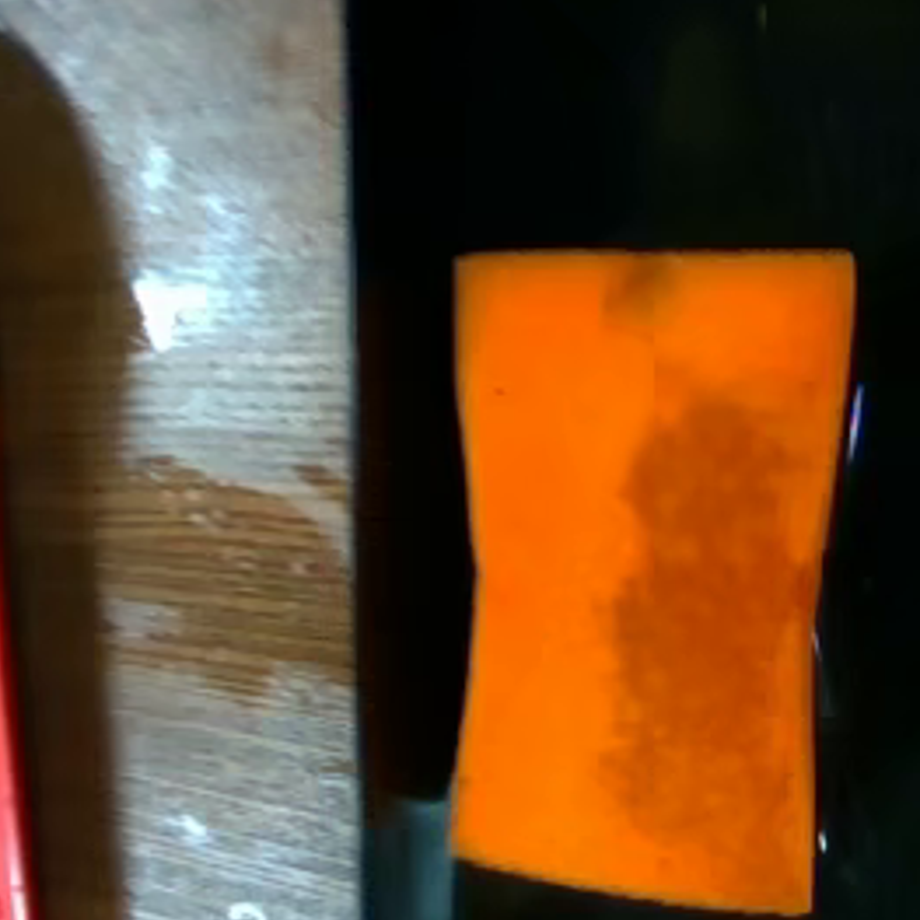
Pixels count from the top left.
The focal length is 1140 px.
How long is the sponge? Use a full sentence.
A ruler laid along the sponge would read about 9.4 centimeters.
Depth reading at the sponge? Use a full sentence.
The camera sees the sponge at a depth of 16.0 centimeters.
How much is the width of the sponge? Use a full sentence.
The sponge measures 4.8 centimeters across.
